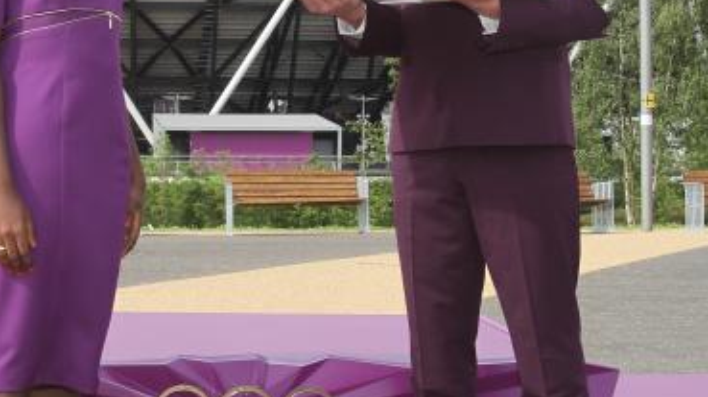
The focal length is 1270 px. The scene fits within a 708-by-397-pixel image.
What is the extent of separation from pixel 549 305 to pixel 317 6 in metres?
0.66

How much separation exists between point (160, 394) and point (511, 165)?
0.88 metres

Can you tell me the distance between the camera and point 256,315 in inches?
145

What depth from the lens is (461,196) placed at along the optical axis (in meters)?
2.35

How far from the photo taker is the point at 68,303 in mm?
2093

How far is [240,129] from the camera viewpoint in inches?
1298

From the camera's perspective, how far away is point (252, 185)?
51.9 feet

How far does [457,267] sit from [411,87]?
341 millimetres

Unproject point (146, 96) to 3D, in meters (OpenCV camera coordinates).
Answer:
(-5.99, -2.94, 36.48)

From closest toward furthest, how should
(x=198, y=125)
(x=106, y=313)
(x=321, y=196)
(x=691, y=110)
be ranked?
(x=106, y=313) → (x=321, y=196) → (x=691, y=110) → (x=198, y=125)

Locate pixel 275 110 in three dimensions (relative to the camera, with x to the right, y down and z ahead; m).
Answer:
(-2.35, -2.64, 38.09)

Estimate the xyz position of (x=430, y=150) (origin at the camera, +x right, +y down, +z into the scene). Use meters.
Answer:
(0.14, -0.09, 2.34)

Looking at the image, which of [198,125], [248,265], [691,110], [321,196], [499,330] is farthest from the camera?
[198,125]

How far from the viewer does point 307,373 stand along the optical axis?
264 centimetres

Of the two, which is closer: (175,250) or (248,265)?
(248,265)

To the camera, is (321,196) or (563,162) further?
(321,196)

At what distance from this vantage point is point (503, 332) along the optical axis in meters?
3.14

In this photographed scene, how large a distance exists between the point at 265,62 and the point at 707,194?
19426 millimetres

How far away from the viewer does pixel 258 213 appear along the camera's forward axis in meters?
17.5

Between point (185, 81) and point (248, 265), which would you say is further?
point (185, 81)

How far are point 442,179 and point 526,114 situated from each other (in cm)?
19

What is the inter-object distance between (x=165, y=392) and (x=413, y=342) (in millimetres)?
535

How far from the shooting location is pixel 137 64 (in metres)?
35.4
